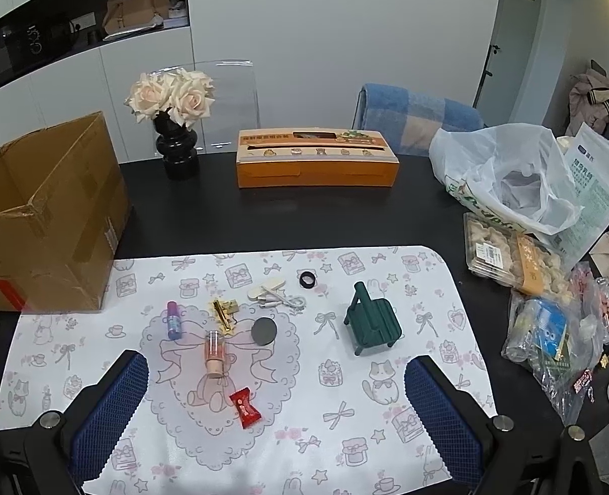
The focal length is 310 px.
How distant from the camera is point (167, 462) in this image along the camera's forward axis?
19.4cm

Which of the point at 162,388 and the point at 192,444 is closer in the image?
the point at 192,444

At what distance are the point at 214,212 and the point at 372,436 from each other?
32.9 centimetres

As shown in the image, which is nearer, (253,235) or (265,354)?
(265,354)

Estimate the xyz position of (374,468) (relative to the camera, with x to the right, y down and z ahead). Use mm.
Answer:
(64, 183, 206)

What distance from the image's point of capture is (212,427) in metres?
0.22

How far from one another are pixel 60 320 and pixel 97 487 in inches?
7.71

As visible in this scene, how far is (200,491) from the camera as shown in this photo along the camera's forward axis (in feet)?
0.60

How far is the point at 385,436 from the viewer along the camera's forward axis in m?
0.23

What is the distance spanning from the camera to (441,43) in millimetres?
1185

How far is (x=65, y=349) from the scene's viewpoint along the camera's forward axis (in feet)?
0.81

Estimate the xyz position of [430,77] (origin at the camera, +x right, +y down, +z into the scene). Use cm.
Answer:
(66.5, -88.0, 132.9)

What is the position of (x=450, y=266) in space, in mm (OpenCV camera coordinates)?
(185, 21, 360)

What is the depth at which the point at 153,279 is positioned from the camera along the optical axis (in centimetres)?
32.0

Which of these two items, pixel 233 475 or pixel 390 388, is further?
pixel 390 388

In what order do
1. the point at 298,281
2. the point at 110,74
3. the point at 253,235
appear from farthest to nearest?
the point at 110,74, the point at 253,235, the point at 298,281

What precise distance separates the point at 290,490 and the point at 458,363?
0.662ft

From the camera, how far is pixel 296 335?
0.945 ft

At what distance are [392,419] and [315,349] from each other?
9.9 centimetres

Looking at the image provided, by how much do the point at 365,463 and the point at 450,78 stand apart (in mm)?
1710

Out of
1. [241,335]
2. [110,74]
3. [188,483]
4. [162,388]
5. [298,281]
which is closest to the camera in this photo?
[188,483]

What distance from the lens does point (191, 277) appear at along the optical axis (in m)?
0.33

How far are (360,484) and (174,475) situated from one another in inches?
6.14
